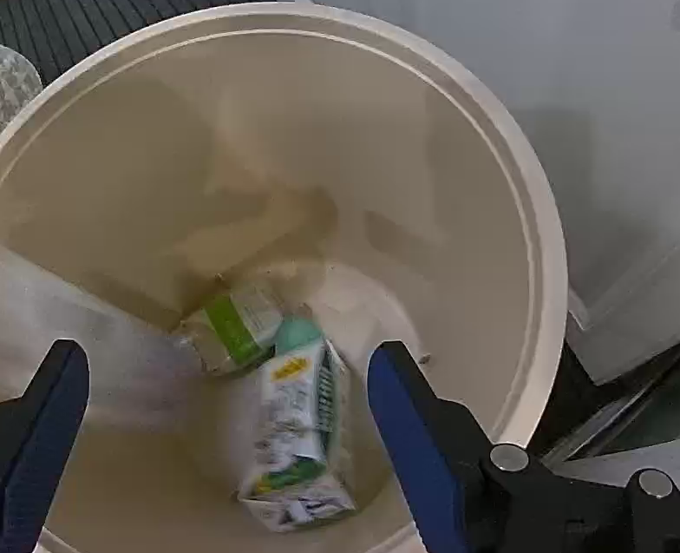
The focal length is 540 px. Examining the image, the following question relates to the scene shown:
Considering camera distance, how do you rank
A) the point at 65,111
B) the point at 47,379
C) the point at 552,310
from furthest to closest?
the point at 65,111 > the point at 552,310 > the point at 47,379

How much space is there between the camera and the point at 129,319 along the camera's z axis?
35.0 centimetres

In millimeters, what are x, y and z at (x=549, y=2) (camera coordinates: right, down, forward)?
(145, -168, 296)

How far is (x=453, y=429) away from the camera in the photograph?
0.303 ft

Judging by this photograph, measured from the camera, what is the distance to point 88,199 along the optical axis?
0.906ft

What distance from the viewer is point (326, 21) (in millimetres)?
228

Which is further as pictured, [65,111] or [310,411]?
[310,411]

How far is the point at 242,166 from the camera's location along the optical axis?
330 millimetres

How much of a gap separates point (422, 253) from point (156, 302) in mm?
195

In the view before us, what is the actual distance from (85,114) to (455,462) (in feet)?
0.814

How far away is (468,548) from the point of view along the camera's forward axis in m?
0.071

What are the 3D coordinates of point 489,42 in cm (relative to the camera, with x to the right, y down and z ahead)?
(12.6, -17.7, 38.4)

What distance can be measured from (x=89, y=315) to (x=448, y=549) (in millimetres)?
282

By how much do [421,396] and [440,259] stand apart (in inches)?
8.86

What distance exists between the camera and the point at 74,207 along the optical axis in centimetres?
26.9

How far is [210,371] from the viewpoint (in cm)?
41.3

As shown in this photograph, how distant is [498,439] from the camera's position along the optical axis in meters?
0.159

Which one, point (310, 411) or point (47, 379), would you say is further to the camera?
point (310, 411)

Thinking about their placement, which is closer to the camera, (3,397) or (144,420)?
(3,397)

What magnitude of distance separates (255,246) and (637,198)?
0.288m

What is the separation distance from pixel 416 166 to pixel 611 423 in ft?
1.337

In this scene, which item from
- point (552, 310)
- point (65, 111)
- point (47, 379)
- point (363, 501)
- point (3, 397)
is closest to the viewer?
point (47, 379)

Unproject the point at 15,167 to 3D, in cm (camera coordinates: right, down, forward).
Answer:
(-16.0, -5.3, 22.7)
